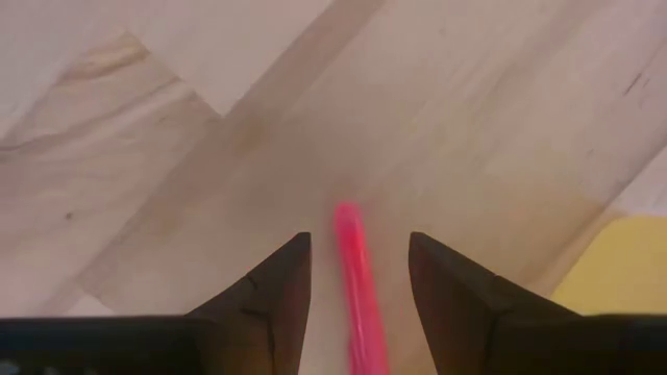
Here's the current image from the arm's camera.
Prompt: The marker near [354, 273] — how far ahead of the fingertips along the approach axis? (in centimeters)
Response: 1.1 cm.

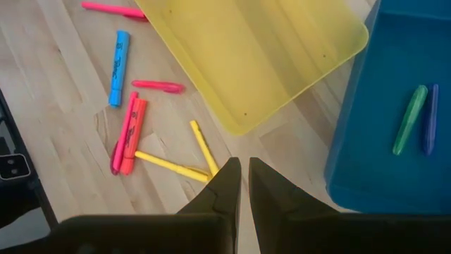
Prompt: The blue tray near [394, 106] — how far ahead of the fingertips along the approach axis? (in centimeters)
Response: 18.5 cm.

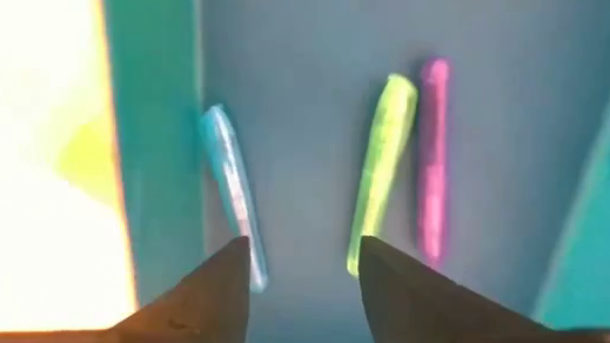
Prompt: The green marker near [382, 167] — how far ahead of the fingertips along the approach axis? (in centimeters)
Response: 5.2 cm.

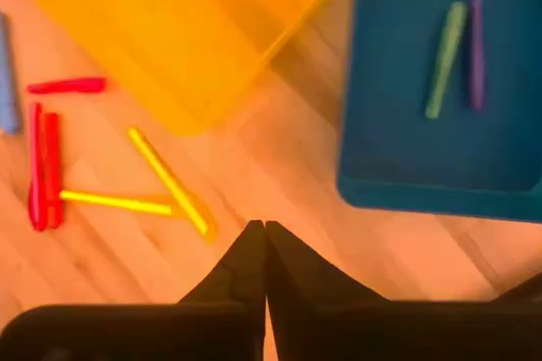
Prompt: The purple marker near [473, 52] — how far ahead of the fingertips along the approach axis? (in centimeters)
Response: 18.5 cm.

